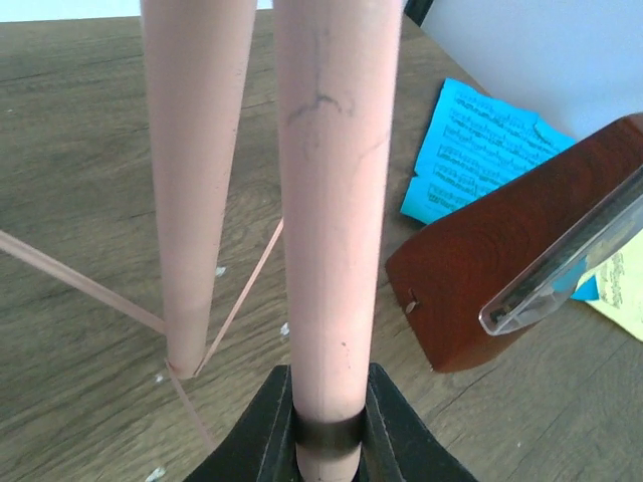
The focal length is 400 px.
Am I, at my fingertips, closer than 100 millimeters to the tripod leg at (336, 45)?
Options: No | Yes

Yes

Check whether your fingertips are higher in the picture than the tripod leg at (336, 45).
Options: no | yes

no

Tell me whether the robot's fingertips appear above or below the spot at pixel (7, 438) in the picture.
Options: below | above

above

